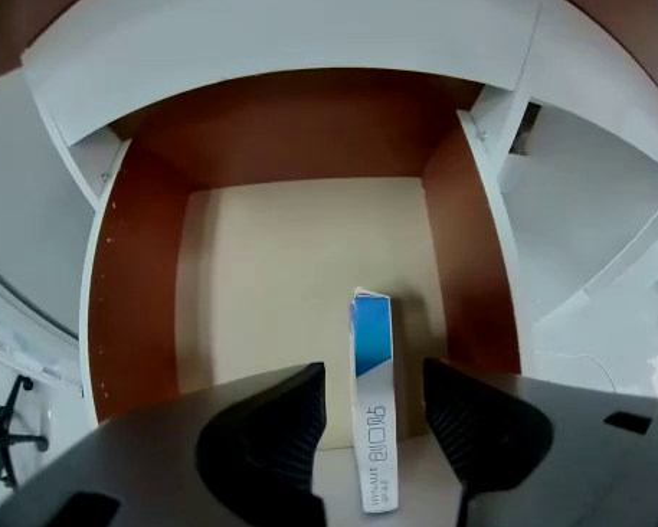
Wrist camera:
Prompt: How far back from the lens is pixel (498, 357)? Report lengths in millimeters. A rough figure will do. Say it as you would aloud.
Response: one hundred five millimetres

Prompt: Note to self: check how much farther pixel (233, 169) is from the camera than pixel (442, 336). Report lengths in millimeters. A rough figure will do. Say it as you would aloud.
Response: thirty-five millimetres

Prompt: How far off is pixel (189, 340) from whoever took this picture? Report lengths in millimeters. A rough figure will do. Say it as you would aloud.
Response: two hundred three millimetres

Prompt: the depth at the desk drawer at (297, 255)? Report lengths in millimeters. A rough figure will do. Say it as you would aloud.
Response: two hundred thirteen millimetres

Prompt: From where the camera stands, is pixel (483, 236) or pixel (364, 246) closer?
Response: pixel (483, 236)

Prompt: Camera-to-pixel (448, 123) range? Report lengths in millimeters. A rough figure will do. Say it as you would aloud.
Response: one hundred forty-four millimetres

